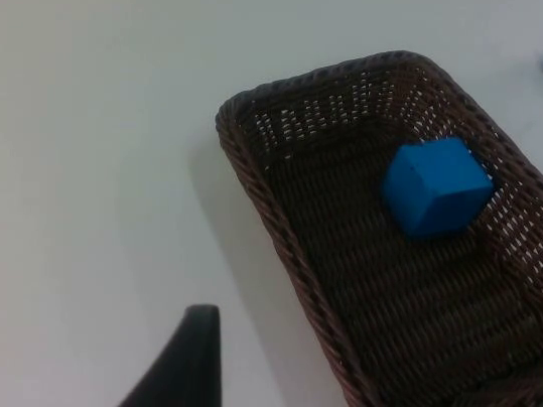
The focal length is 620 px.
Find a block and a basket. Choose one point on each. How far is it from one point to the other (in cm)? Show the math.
Block: at (436, 185), depth ~ 43.1 cm
Basket: at (258, 196), depth ~ 42.4 cm
Offset in the image plane ~ 12.4 cm
Depth offset = 43.1 - 42.4 = 0.7 cm
Distance = sqrt(offset in the image plane**2 + depth offset**2) = sqrt(12.4**2 + 0.7**2) = 12.4 cm
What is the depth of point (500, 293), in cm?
43.9
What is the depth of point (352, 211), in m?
0.487
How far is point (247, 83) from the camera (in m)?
0.600
